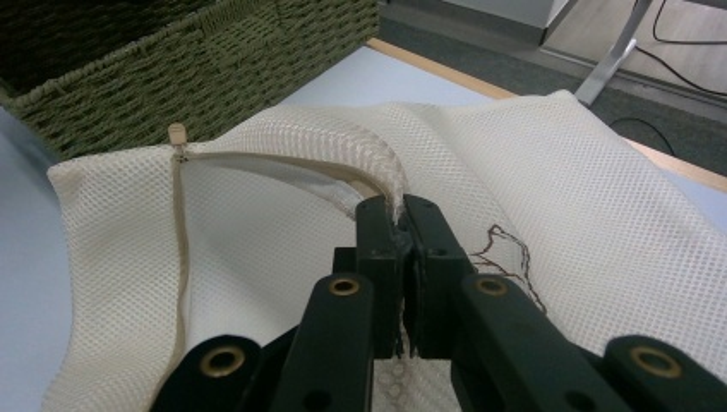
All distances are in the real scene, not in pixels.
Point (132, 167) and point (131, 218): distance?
approx. 1.3 in
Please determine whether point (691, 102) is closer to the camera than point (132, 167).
no
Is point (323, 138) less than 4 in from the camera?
no
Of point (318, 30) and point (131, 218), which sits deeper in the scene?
point (318, 30)
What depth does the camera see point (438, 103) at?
approx. 15.8 in
